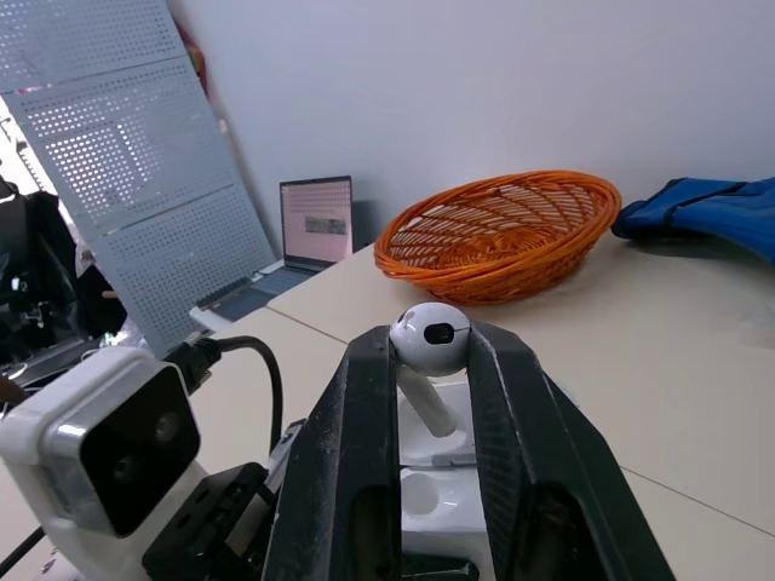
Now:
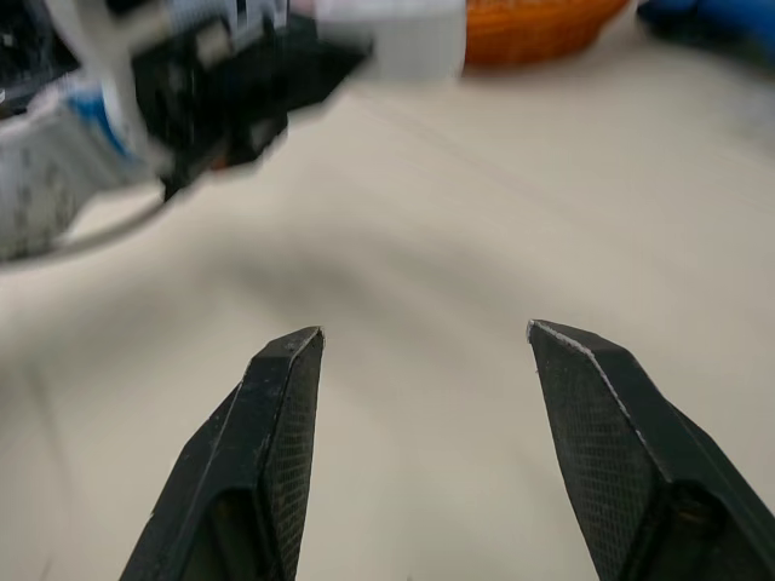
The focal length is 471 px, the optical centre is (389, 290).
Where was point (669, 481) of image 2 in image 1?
on the gripper
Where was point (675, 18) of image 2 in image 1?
[651, 231]
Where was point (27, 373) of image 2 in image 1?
out of view
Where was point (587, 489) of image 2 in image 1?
on the gripper
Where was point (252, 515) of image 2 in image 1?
on the gripper
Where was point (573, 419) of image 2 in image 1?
on the gripper
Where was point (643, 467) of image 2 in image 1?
on the gripper
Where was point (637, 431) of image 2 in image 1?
on the gripper
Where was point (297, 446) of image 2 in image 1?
on the gripper
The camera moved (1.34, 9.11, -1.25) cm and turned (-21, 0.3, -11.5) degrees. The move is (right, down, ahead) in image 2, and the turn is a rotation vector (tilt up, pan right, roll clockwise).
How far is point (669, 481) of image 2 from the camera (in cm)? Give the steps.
In image 1: it moves with the camera, so can't triangulate
Depth ≈ 5.7 cm
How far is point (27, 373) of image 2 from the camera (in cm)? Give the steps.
In image 1: out of view, so can't triangulate
Depth ≈ 28.0 cm
